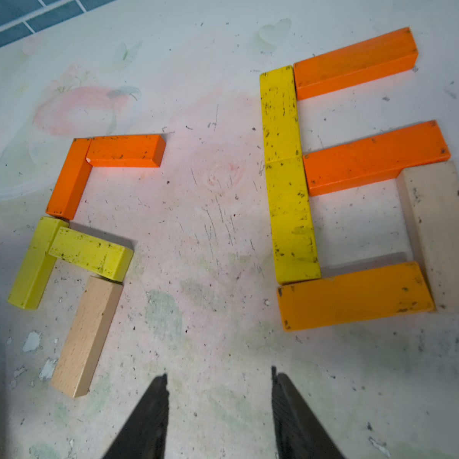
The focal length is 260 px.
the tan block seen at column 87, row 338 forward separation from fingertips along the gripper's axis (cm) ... 10
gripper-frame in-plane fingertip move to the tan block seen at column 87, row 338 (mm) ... left 108, down 83
